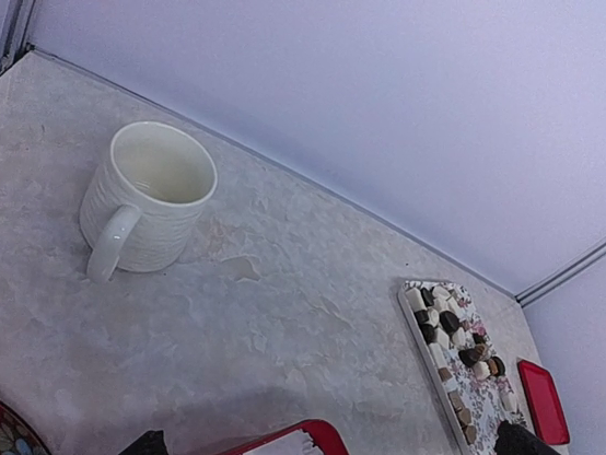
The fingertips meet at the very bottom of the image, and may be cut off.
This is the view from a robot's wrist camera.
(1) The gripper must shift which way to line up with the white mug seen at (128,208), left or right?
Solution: Left.
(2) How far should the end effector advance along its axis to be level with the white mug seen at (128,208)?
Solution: 6.5 in.
